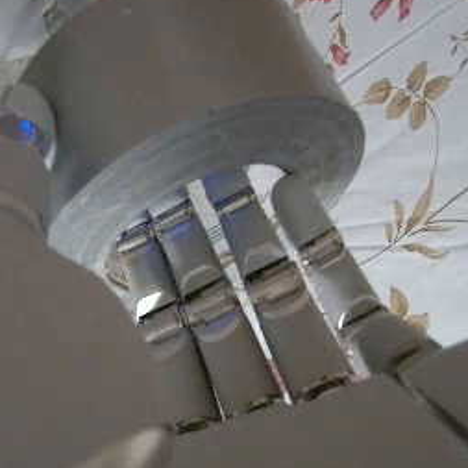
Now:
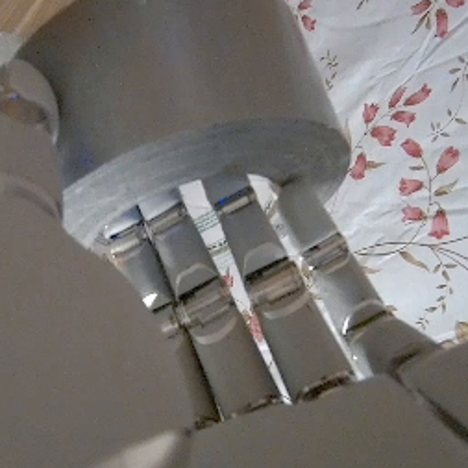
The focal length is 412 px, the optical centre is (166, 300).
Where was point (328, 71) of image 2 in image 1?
hidden
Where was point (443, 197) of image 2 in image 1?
hidden
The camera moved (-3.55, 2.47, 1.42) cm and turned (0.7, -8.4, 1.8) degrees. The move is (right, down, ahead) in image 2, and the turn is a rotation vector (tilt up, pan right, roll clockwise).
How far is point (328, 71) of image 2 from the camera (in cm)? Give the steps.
Same point in image 1: hidden, so can't triangulate
Estimated depth: about 48.5 cm
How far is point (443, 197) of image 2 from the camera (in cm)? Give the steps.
Same point in image 1: hidden, so can't triangulate
Estimated depth: about 39.3 cm
